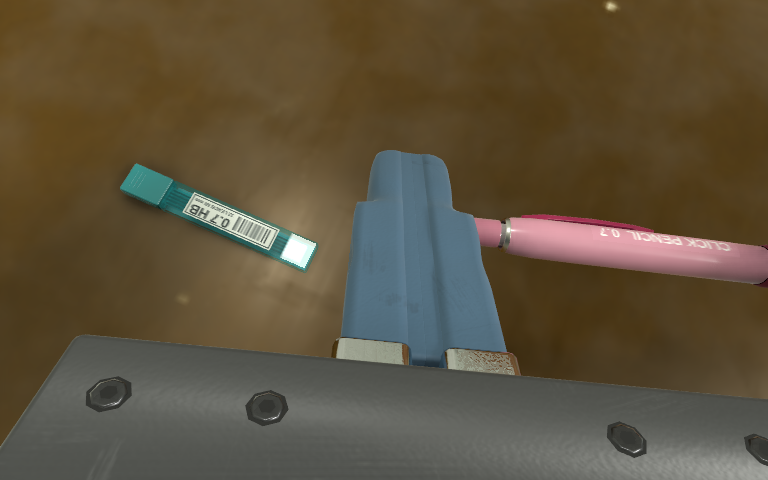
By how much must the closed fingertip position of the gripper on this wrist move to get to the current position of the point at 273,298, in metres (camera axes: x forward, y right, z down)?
(0.061, -0.051, 0.037)

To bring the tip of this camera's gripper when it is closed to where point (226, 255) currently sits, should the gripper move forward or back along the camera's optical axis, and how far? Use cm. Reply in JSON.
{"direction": "forward", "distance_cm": 6.4}

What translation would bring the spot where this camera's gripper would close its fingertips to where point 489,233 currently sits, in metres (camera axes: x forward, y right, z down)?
(-0.017, 0.022, 0.011)

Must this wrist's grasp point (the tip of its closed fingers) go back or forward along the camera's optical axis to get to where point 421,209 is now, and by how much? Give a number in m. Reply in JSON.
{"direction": "back", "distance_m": 0.032}

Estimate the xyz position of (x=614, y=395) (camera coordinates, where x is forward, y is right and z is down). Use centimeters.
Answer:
(6.9, 3.0, 2.0)

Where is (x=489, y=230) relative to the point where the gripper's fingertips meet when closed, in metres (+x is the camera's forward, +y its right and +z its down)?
(-0.017, 0.022, 0.011)

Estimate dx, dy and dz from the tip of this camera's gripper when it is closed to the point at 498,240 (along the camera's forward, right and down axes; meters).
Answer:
(-0.016, 0.024, 0.013)

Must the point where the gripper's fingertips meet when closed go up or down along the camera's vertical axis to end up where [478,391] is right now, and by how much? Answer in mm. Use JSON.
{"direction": "down", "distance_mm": 32}

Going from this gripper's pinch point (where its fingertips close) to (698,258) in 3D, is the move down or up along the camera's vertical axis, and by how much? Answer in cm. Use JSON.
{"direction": "down", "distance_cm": 1.8}

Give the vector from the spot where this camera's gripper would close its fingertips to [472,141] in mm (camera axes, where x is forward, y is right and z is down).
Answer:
(92, 36, -33)

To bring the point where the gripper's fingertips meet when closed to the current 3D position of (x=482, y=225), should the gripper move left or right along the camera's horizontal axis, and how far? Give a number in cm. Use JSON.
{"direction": "right", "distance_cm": 2.0}

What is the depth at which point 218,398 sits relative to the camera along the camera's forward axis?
2.38 inches

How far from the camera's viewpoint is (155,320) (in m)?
0.206

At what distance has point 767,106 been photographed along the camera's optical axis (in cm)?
26.9

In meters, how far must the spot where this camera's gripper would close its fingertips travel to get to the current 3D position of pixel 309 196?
0.085

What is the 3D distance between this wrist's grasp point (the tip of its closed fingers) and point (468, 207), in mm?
88

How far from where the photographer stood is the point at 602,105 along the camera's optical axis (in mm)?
258
